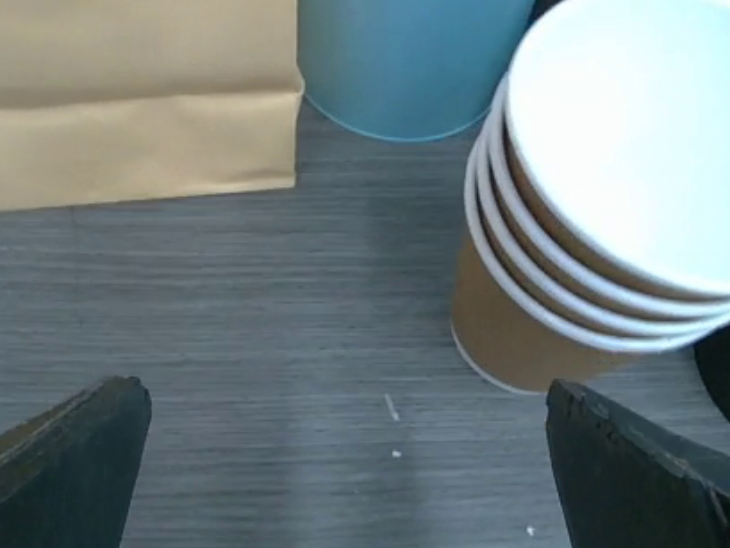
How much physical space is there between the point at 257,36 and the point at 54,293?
13.0 cm

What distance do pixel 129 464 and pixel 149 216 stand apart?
0.561 feet

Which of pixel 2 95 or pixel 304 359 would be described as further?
pixel 304 359

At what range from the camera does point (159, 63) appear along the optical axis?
0.23 m

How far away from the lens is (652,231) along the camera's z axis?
0.16 metres

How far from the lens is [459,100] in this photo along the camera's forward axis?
304 millimetres

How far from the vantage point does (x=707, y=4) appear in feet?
0.60

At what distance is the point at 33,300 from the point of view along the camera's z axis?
27.2 centimetres

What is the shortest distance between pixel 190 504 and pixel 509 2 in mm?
217

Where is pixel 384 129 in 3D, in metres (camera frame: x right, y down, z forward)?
(0.009, -0.063, 0.313)

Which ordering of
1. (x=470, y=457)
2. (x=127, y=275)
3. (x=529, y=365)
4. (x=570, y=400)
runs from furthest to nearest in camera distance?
1. (x=127, y=275)
2. (x=470, y=457)
3. (x=529, y=365)
4. (x=570, y=400)

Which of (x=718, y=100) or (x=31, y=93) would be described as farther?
(x=31, y=93)

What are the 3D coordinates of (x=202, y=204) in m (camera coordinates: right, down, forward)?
(-0.069, -0.029, 0.298)

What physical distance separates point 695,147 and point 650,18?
3.5cm

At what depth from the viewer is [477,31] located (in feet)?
0.88

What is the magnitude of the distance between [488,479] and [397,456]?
0.113 feet

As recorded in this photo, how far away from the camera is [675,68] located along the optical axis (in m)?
0.18

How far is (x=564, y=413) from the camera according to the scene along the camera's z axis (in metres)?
0.14

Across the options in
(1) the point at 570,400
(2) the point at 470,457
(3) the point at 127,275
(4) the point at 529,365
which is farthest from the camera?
(3) the point at 127,275

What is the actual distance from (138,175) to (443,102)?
0.13 metres

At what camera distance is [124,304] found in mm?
274

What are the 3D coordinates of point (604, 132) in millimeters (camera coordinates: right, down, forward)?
(58, -34, 173)

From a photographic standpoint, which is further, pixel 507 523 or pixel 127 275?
pixel 127 275
